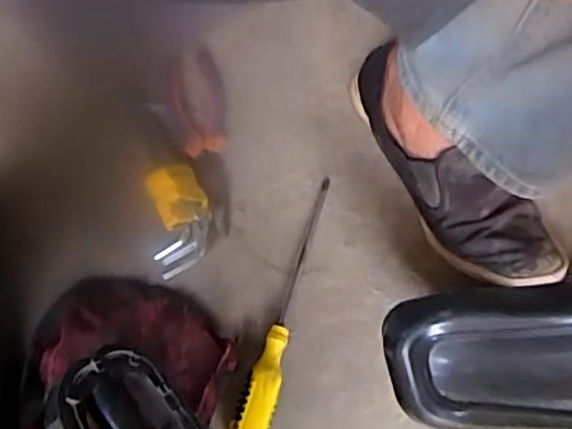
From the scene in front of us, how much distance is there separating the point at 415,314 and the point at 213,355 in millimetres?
263

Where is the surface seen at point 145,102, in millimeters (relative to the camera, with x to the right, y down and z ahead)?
(-140, -111, 605)

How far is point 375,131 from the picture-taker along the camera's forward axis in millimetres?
598

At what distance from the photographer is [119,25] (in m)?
0.59

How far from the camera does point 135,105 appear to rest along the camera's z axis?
601mm

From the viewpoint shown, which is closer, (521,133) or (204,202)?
(521,133)

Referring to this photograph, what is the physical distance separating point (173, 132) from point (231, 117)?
0.06 meters

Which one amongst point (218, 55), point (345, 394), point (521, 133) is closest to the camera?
point (521, 133)

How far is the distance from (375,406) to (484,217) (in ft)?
0.59

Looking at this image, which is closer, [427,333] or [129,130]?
[427,333]

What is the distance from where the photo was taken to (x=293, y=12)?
0.66 meters

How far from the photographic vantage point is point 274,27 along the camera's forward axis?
656mm

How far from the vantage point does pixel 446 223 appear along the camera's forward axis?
57.1 centimetres

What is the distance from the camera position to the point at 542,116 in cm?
43.7

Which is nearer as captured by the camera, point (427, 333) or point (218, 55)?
point (427, 333)

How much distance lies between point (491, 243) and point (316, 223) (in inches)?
5.68

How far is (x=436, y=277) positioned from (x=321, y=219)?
0.11 metres

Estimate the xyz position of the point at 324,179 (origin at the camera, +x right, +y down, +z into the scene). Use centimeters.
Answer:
(3.5, -3.4, 61.2)

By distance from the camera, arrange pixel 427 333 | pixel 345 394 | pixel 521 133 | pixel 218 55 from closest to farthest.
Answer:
pixel 427 333 < pixel 521 133 < pixel 345 394 < pixel 218 55

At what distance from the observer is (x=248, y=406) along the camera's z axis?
0.51m

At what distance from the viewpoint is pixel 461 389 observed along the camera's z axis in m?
0.32

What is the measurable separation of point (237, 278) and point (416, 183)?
179mm

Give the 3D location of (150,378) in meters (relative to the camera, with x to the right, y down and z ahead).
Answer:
(-0.065, 0.078, 0.303)
